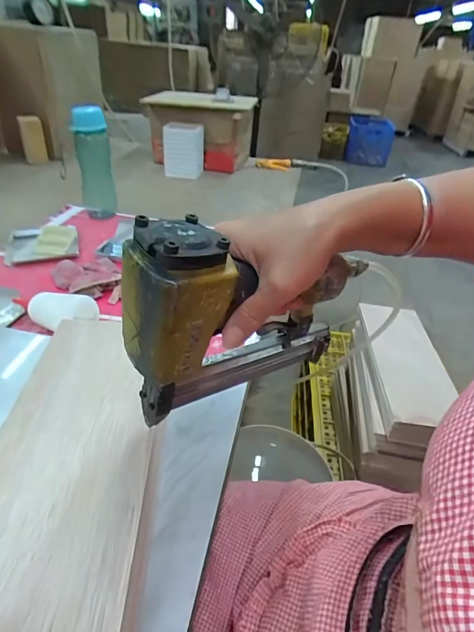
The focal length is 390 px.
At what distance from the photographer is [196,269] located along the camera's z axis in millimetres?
227

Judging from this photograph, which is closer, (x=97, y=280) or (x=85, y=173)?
(x=97, y=280)

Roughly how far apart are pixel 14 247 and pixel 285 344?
2.263ft

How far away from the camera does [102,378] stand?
1.251ft

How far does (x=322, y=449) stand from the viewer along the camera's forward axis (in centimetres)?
83.9

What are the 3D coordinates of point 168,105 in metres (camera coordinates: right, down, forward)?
(-0.228, -0.697, 1.296)

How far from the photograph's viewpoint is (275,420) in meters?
1.37

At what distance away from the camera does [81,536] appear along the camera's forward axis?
0.839 feet

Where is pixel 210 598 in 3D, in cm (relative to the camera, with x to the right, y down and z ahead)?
(-2.9, 30.7, 42.5)

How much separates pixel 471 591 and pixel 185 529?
26.7cm

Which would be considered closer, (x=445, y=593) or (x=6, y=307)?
(x=445, y=593)

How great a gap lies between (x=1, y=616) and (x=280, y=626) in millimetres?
249

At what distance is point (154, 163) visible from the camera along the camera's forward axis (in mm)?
1392

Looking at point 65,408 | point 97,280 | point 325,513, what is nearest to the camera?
point 65,408

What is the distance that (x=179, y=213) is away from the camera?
51.07 inches

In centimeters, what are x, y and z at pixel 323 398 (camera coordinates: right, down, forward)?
(23.0, 22.1, 104.4)

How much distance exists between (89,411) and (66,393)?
34mm

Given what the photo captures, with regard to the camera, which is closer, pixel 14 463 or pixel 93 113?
pixel 14 463

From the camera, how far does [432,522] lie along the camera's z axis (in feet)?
0.61

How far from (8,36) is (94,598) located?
142.6 cm

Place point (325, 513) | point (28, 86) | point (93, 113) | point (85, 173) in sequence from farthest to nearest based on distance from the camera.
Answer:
point (28, 86) > point (85, 173) > point (93, 113) > point (325, 513)

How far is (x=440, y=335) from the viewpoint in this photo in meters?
1.84

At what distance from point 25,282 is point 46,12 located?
1.07 m
